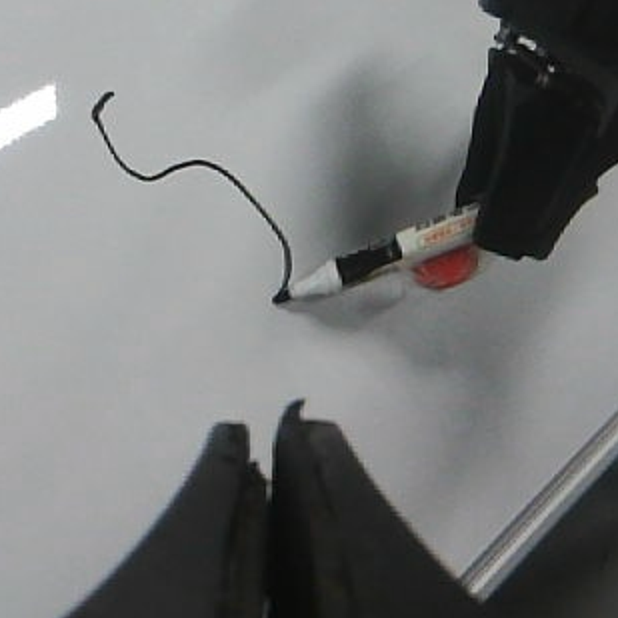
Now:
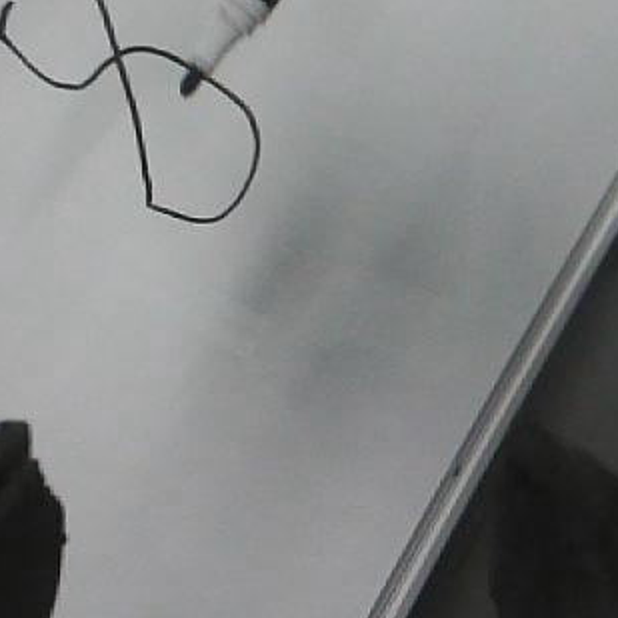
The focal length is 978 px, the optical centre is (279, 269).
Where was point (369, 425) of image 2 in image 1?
hidden
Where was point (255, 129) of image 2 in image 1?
[287, 271]
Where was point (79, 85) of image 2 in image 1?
[144, 186]
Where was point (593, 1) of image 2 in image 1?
[617, 255]
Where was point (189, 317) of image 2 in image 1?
[180, 422]
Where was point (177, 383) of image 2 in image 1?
[151, 482]
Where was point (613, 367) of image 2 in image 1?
out of view
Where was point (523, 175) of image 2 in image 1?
[523, 391]
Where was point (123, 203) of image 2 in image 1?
[151, 299]
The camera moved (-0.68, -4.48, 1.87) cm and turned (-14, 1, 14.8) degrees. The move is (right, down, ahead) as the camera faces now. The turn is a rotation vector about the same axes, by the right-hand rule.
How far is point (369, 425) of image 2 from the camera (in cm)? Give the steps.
In image 1: hidden, so can't triangulate
Depth by eye ~ 43.0 cm
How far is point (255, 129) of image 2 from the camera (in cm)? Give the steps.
In image 1: (287, 271)
Lens distortion: small
Corrected for the turn = (287, 271) rotated by (14, -1, -14.8) degrees = (239, 30)
Parallax in y = 30 - 129 = -99 px
Pixels from centre = 30 - 269 = -239 px
Depth = (focal length * move down - pixels from centre * move ahead) / parallax = (978 * (-4.48) - (-239) * 1.87) / (-99) = (-4381.44 - (-446.93)) / (-99) = -3934.51 / (-99) = 39.7 cm
